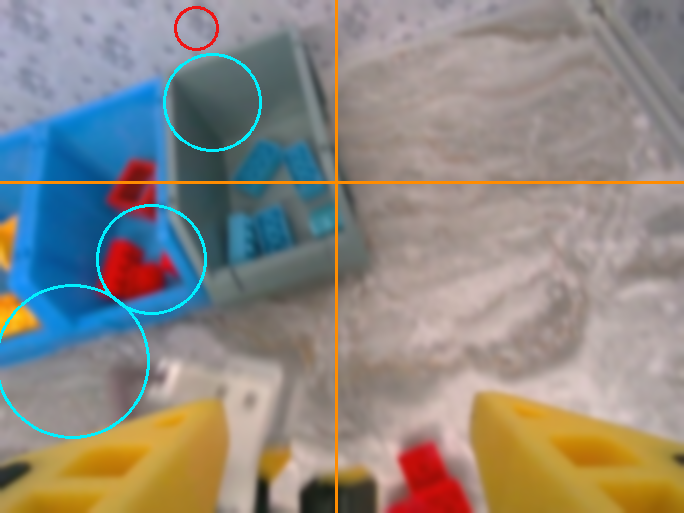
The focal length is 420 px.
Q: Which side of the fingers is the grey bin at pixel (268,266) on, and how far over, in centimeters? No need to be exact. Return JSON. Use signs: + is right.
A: {"right_cm": -7}
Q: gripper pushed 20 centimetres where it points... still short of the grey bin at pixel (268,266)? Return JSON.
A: {"estimate": true}
